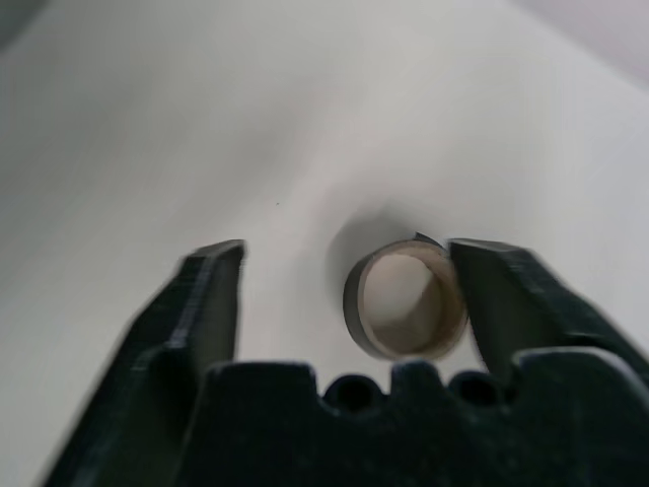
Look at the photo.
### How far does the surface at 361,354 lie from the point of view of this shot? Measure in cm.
15.2 centimetres

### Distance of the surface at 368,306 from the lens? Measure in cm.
15.7 centimetres

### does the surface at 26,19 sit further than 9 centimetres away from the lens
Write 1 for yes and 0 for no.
1

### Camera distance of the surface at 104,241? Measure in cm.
13.9 centimetres

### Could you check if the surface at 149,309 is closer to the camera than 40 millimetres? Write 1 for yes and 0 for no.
0

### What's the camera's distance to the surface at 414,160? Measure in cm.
17.7 centimetres

